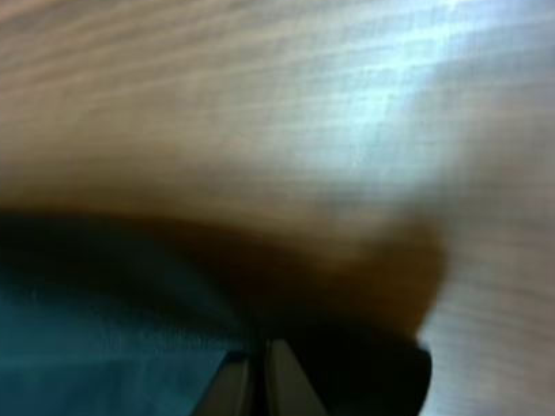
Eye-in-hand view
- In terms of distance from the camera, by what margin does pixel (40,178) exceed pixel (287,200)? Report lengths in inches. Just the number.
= 1.9
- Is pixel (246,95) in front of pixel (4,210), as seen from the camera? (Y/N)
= Y
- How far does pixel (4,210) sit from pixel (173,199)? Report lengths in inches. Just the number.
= 4.7
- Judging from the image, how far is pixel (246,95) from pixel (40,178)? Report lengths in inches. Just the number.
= 5.2
